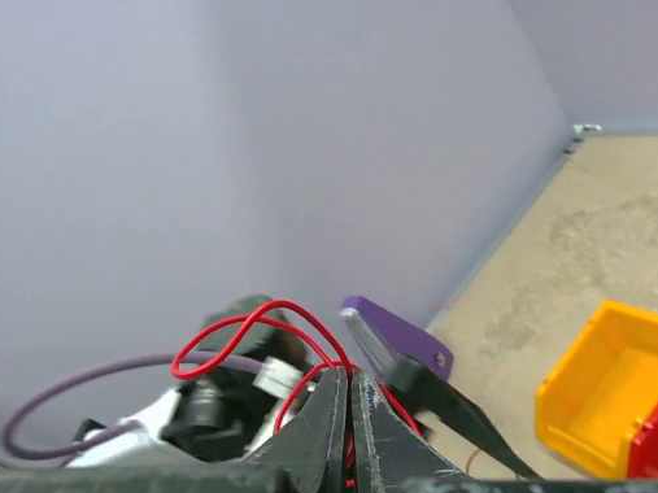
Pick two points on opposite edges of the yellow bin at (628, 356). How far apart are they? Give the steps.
Real size ≈ 17.9 cm
Opposite edges: (568, 457), (649, 313)
Size in the image = √((649 - 568)² + (457 - 313)²) = 165 px
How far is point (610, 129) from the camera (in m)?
0.911
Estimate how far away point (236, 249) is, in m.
0.759
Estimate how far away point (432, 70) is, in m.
0.818
